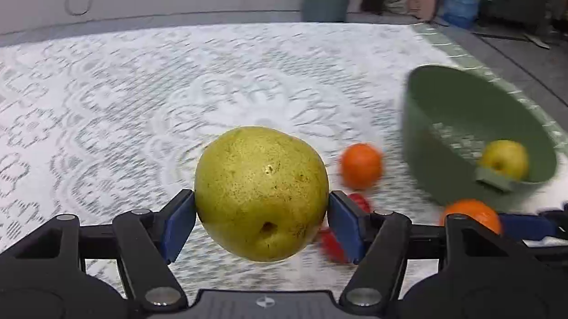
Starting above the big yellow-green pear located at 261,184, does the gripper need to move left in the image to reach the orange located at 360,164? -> No.
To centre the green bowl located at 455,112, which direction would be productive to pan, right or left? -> Right.
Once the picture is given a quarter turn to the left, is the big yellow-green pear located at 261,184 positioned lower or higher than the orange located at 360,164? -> Lower.
